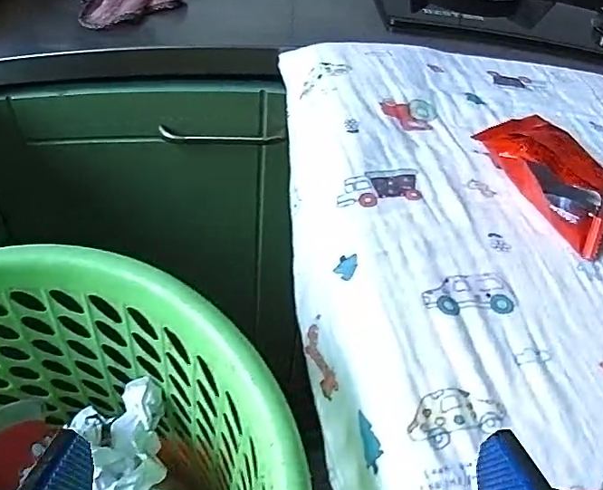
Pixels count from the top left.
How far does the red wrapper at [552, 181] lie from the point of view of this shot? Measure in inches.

12.3 inches

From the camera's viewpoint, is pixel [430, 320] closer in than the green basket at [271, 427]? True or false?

false

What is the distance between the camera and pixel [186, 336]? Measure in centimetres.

25.5 centimetres

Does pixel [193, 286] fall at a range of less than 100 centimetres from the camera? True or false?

true

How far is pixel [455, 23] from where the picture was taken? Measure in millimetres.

543 millimetres

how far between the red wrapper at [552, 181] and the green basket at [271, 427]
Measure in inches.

8.7 inches

